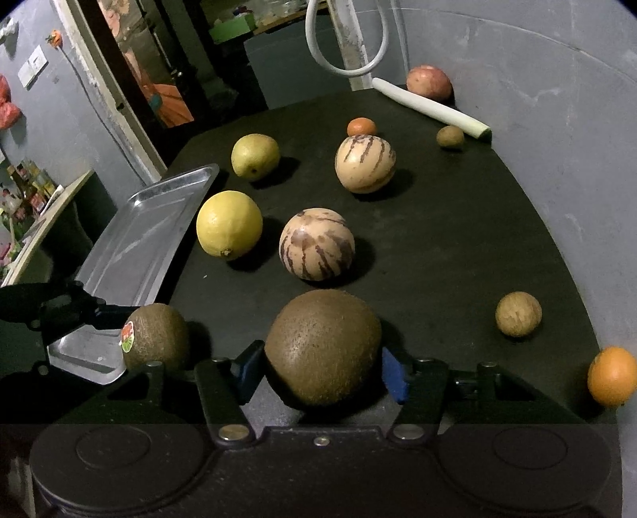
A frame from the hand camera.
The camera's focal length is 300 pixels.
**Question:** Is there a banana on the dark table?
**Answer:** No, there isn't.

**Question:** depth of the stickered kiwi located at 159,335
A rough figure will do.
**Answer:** 7 inches from the camera.

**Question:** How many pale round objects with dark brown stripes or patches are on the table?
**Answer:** Two.

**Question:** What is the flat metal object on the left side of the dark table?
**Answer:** It is a silver rectangular tray.

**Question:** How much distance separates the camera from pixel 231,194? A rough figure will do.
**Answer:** Its depth is about 9 inches.

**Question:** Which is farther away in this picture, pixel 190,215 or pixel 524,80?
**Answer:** Pixel 190,215 is more distant.

